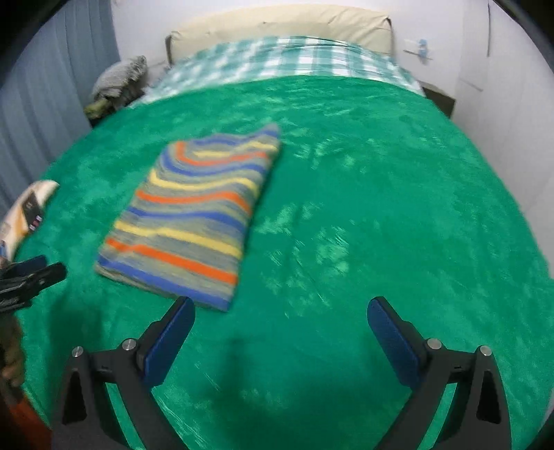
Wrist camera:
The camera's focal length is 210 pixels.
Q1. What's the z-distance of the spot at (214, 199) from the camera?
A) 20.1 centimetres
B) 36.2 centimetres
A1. A)

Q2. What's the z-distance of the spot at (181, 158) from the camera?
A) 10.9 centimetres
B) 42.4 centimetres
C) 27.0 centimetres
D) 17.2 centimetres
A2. C)

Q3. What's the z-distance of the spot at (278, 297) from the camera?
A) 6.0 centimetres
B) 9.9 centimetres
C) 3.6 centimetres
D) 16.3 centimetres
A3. D)

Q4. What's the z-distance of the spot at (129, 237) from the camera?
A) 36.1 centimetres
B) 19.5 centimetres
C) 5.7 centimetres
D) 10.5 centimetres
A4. B)

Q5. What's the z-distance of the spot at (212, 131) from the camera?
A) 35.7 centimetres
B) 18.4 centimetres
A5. A)

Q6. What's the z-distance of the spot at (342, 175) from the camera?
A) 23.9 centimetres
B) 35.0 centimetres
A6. A)

